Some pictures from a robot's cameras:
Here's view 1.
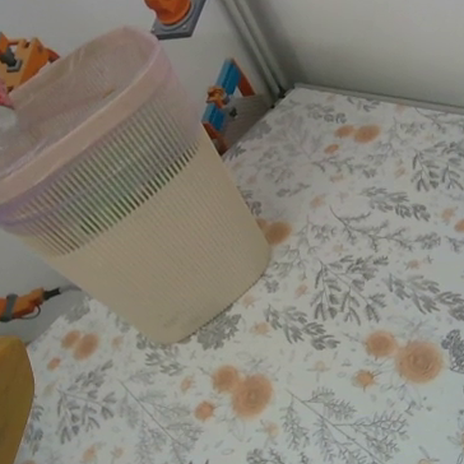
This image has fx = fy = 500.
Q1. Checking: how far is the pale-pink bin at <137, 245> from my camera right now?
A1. approx. 51.5 centimeters

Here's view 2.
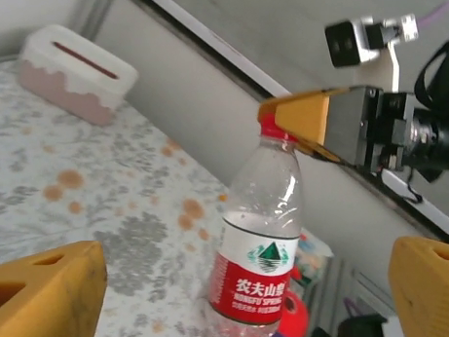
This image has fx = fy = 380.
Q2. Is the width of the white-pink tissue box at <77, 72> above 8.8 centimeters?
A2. yes

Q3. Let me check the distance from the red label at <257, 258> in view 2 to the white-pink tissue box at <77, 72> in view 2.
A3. approx. 52.6 centimeters

